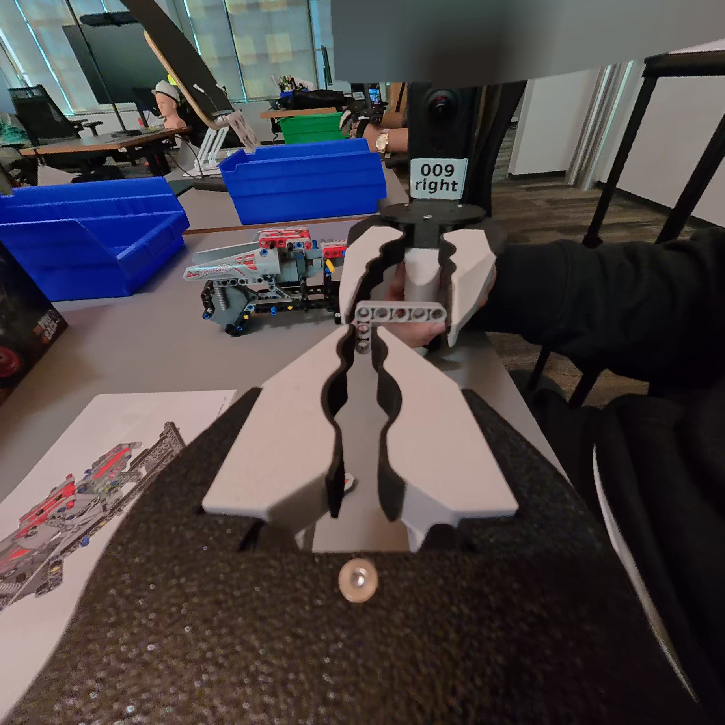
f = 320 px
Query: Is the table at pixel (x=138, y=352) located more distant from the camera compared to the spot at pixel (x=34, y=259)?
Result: No
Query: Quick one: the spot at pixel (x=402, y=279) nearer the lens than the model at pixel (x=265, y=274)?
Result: Yes
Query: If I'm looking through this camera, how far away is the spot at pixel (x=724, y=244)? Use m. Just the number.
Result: 0.266
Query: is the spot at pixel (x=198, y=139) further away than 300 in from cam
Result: No
